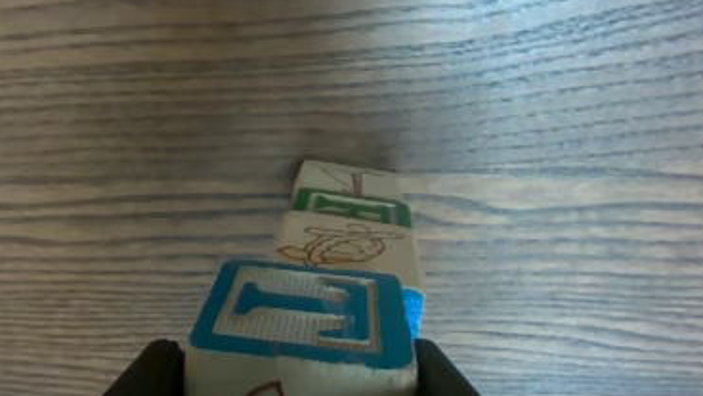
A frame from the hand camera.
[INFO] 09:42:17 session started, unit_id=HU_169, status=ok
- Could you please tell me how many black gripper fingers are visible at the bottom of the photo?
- Two fingers
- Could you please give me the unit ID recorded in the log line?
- HU_169
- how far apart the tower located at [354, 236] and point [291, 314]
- 5.4 cm.
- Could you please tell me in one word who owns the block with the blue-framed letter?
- Unknown
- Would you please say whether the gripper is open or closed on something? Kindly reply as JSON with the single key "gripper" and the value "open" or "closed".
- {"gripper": "closed"}
